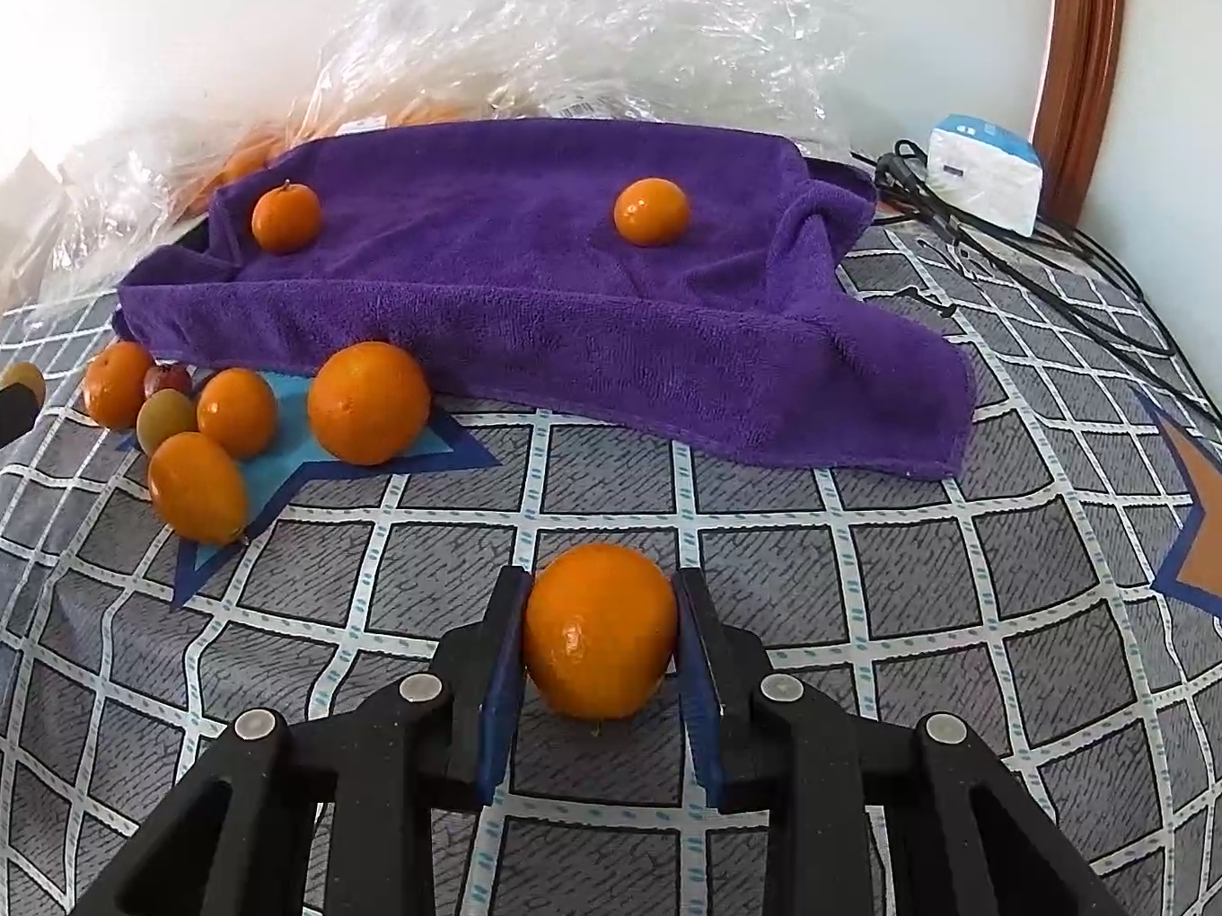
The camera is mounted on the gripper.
Comparing how far the white charger box at 986,177 and the orange mandarin at 599,629 are from the camera, the farther is the white charger box.
The orange mandarin at 599,629 is roughly 1.1 inches across.
Going straight from the orange mandarin at 599,629 to the white charger box at 986,177 covers 15.3 inches.
